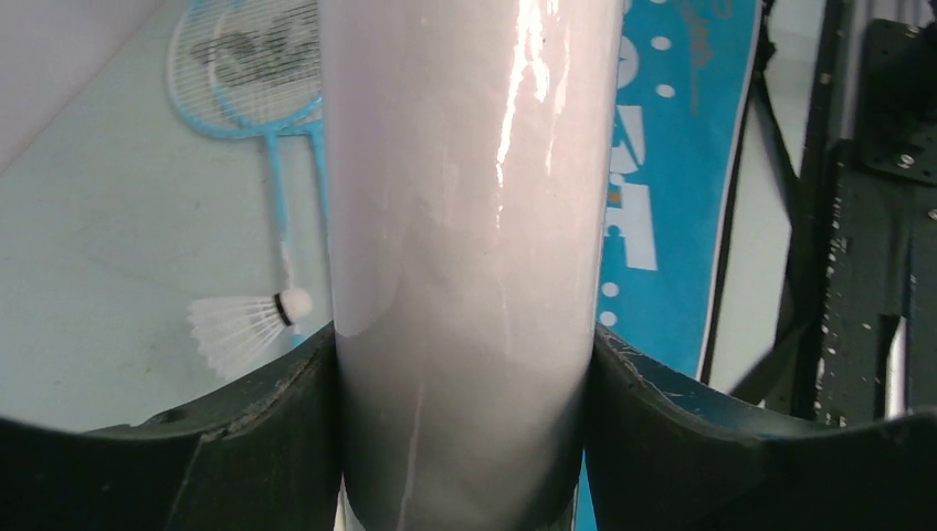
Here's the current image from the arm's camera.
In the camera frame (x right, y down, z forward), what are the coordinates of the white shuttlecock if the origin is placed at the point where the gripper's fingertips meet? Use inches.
(-6.4, 0.9, 7.4)
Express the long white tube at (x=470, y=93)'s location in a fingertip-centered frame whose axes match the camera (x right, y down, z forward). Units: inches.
(0.1, -1.8, -2.8)
